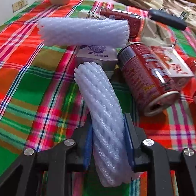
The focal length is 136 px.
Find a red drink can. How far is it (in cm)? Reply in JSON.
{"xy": [144, 79], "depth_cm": 13.9}
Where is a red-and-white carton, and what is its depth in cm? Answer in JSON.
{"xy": [173, 63], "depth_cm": 18.4}
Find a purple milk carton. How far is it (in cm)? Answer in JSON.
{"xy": [95, 54], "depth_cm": 15.7}
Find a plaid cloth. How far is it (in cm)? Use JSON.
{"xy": [1, 85], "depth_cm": 13.9}
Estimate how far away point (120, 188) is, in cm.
9.7
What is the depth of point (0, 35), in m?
0.209
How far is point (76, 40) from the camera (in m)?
0.144
